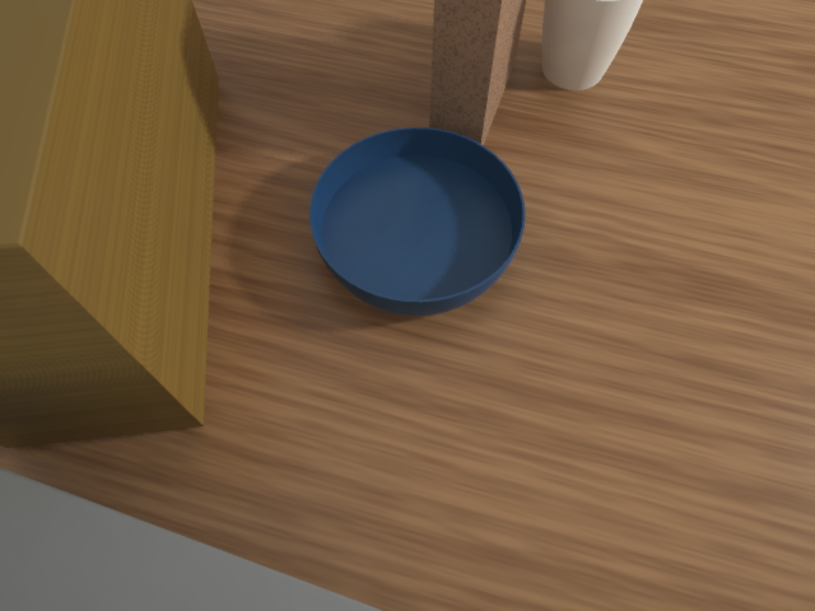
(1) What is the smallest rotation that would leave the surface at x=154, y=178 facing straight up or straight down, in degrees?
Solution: 90
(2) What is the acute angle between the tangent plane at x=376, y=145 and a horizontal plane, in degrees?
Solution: 83
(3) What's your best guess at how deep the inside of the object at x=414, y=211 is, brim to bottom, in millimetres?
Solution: 17
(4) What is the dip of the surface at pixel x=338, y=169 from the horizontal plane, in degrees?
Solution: 82
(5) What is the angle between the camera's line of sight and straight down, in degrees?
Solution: 28
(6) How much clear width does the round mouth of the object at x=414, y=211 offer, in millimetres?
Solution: 105
